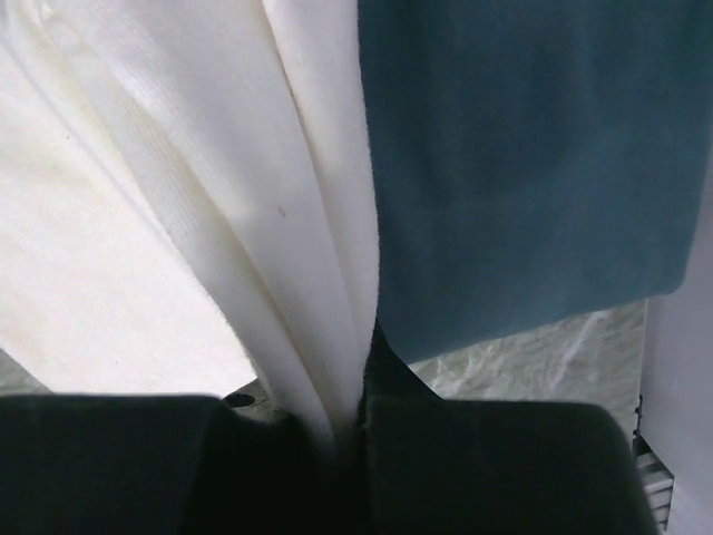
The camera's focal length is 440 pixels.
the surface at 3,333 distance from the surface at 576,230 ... 11.4 inches
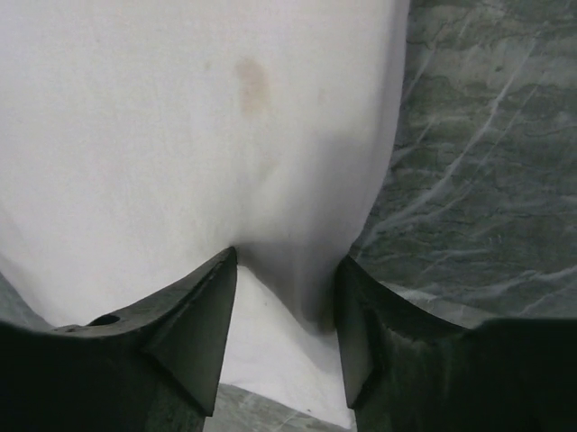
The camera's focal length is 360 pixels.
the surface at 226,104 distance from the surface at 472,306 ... 4.6 inches
